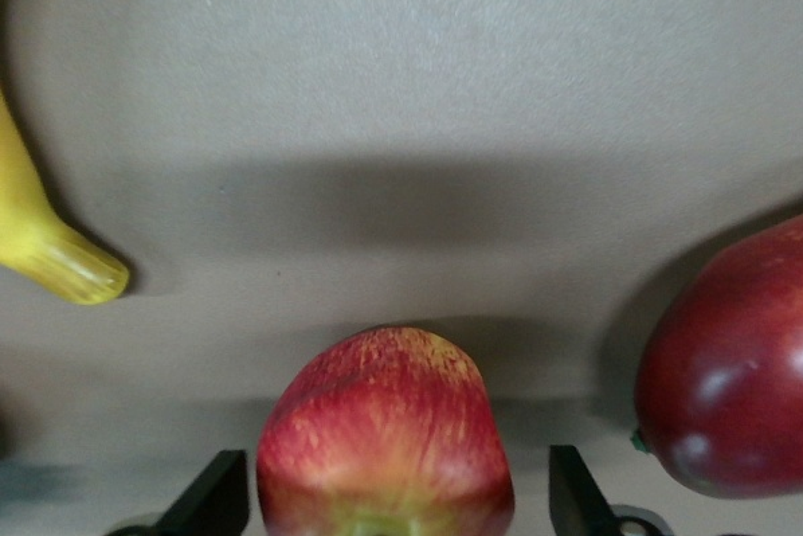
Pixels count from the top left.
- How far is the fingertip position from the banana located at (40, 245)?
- 12.2 cm
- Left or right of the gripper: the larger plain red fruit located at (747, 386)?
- Right
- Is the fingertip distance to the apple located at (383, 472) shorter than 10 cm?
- Yes
